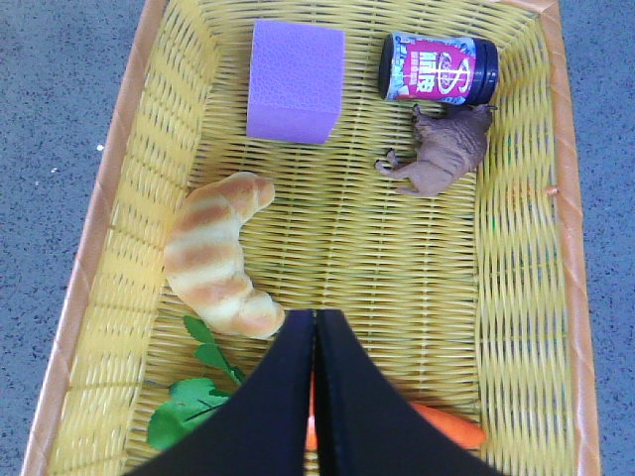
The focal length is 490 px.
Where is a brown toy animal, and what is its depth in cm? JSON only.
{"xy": [443, 160], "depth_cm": 34.6}
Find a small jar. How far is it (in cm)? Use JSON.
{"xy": [438, 67], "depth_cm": 34.9}
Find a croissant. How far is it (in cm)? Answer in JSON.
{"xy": [219, 255], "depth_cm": 30.0}
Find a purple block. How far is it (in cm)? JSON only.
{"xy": [294, 82], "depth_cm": 31.5}
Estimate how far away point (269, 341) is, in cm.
32.2
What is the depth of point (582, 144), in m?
0.397
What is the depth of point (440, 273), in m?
0.349
